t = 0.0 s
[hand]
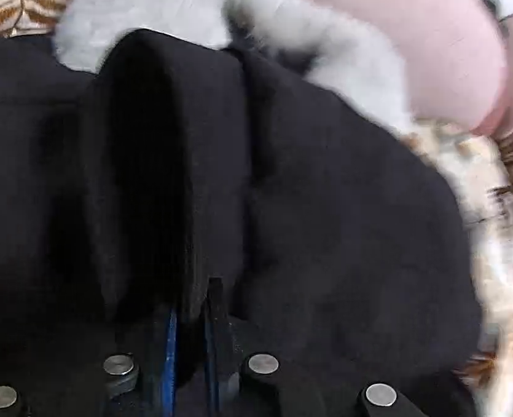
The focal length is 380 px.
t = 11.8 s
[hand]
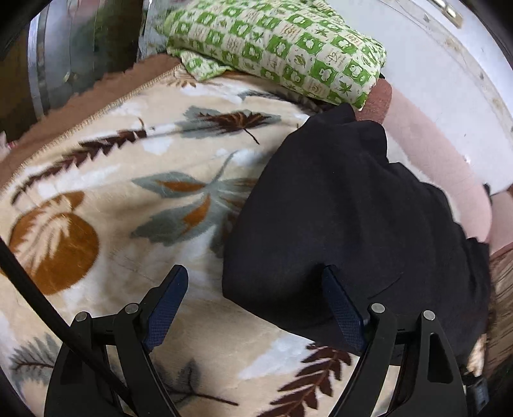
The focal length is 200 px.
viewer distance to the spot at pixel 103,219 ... 13 cm
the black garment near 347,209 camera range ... 13 cm
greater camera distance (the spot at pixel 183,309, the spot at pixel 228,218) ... the spot at pixel 228,218
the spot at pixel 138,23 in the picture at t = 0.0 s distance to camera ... 23 cm
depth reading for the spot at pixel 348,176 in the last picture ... 14 cm
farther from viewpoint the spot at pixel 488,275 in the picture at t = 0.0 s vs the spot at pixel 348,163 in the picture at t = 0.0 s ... the spot at pixel 488,275 in the picture at t = 0.0 s
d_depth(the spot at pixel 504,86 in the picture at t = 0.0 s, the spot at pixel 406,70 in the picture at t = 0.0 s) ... 10 cm
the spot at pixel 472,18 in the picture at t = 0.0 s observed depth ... 54 cm
